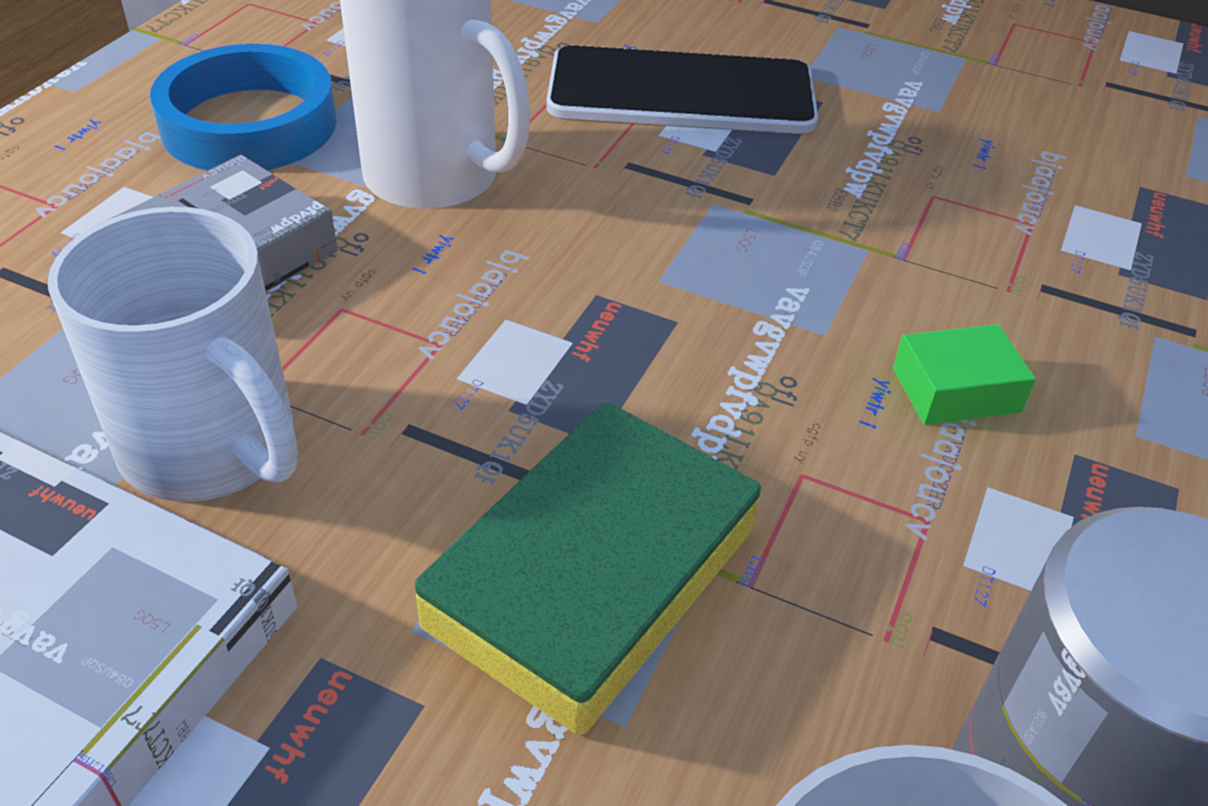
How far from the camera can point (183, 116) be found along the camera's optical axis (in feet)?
1.97

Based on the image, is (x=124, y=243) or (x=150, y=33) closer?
(x=124, y=243)

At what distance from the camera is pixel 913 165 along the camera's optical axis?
63.8 centimetres

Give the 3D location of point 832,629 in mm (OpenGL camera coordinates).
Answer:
(83, -82, -419)

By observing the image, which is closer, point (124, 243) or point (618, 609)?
point (618, 609)

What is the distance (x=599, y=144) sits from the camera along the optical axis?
2.102 ft

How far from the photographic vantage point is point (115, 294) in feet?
1.46

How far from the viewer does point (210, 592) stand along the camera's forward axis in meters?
0.39

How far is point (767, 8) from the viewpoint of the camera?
76.6 centimetres

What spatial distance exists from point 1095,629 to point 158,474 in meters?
0.33

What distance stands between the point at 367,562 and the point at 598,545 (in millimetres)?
91

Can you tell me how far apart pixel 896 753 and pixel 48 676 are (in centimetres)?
26.1

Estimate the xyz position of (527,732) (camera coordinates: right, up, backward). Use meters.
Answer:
(-0.026, -0.110, -0.385)

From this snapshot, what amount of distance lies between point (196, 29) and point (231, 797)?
0.52 m

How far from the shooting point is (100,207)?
0.58 metres

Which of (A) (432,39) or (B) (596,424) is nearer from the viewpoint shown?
(B) (596,424)

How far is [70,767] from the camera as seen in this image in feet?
1.13
